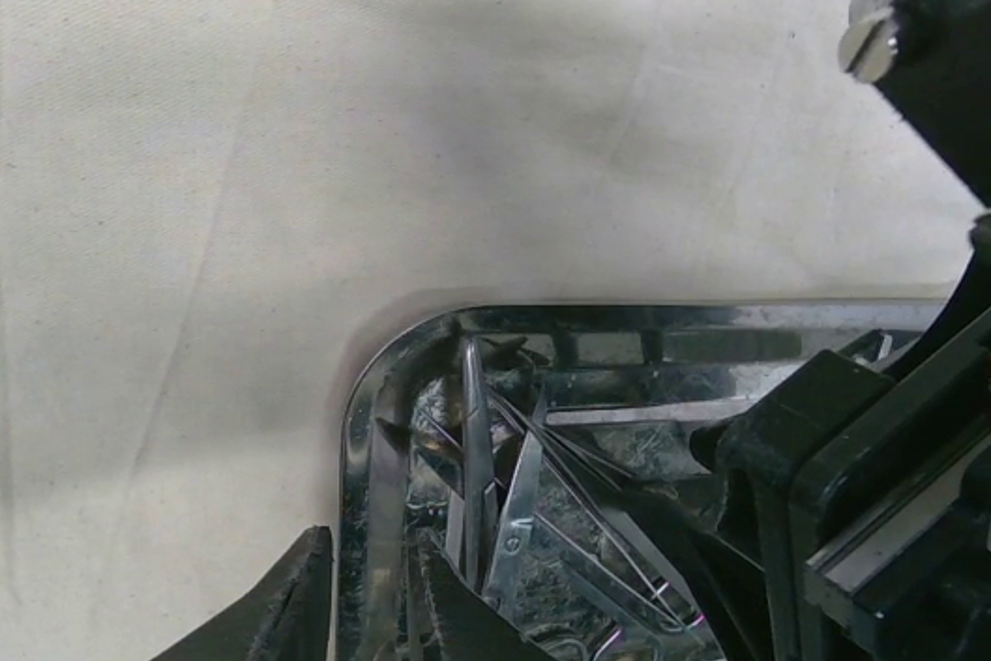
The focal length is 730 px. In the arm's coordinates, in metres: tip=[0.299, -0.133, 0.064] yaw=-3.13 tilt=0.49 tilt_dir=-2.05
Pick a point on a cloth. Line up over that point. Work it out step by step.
Cloth: at (126, 205)
Going straight down, the gripper lands at: (331, 435)
Offset right in the picture ~ -0.043 m
Offset up in the picture ~ 0.060 m
Picture right, in the arm's axes = (cos(yaw), sin(yaw)) = (cos(-3.13), sin(-3.13)) = (-1.000, -0.012)
Picture up, in the arm's axes = (-sin(yaw), cos(yaw)) = (0.012, -1.000)
Move = offset right * picture right + offset up * picture up = -0.043 * (-1.000, -0.012) + 0.060 * (0.012, -1.000) = (0.044, -0.059) m
Goal = tip + move = (0.299, -0.133) + (0.044, -0.059) = (0.343, -0.192) m
Length of the move = sqrt(0.044**2 + (-0.059)**2) = 0.074 m
Already lined up (within 0.02 m)? 0.074 >= 0.02, so no
